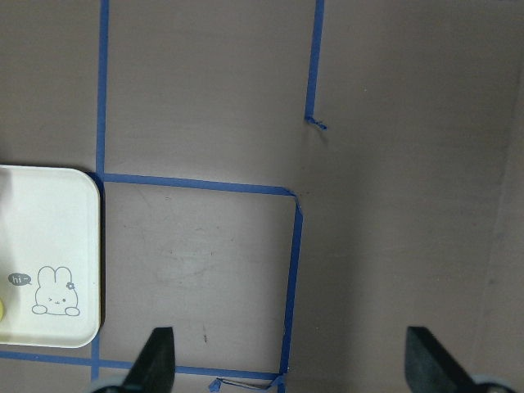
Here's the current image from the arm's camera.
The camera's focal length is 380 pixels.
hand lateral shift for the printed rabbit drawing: left: 0.275 metres
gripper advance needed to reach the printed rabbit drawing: 0.301 metres
